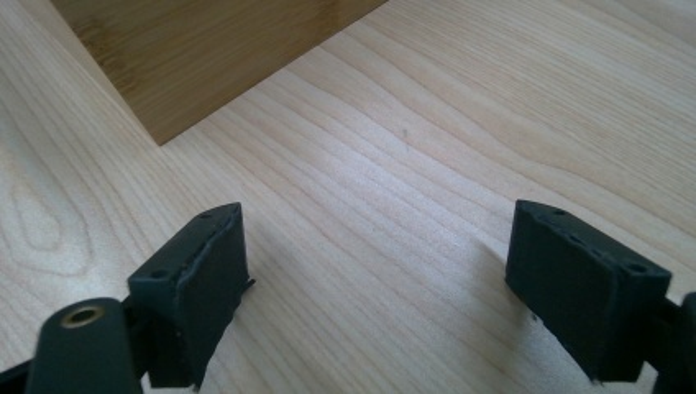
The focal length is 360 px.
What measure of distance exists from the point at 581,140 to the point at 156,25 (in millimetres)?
141

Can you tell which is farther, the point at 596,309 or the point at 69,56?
the point at 69,56

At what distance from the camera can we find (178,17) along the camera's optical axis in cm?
10.1

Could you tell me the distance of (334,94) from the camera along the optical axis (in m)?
0.137

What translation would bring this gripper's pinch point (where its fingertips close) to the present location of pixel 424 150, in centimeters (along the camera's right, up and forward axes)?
(1.8, 2.3, 1.1)

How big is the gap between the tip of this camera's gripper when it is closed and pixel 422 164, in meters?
0.025

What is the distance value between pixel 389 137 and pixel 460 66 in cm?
4.8

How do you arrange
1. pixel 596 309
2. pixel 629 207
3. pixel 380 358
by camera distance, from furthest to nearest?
1. pixel 629 207
2. pixel 380 358
3. pixel 596 309

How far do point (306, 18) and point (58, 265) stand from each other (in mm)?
117

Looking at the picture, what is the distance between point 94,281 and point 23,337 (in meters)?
0.020

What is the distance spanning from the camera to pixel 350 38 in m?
0.153

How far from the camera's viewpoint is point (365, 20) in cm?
15.9

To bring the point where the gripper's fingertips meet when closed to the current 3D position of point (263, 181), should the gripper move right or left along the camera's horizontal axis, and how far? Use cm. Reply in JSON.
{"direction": "left", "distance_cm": 3.6}

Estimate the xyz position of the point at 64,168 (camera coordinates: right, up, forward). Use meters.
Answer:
(-0.096, 0.010, 0.120)

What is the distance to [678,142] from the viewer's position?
125 mm

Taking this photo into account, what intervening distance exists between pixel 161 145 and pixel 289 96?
4.9 cm

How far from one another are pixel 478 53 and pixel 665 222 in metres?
0.089

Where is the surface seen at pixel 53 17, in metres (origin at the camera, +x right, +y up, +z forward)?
(-0.132, 0.081, 0.159)

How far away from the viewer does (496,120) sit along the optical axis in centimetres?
13.0

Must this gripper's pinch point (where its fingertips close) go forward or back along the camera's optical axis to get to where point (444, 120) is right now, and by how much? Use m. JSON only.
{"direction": "forward", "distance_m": 0.018}

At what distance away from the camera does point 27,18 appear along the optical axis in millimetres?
160

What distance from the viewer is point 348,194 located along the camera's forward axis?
0.115 m

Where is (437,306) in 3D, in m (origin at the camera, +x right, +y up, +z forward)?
(0.025, -0.030, 0.097)

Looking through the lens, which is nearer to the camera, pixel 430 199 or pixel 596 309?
pixel 596 309

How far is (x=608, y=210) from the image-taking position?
11.2cm

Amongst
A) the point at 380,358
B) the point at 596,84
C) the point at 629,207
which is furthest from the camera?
the point at 596,84

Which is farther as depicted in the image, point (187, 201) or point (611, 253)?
point (187, 201)
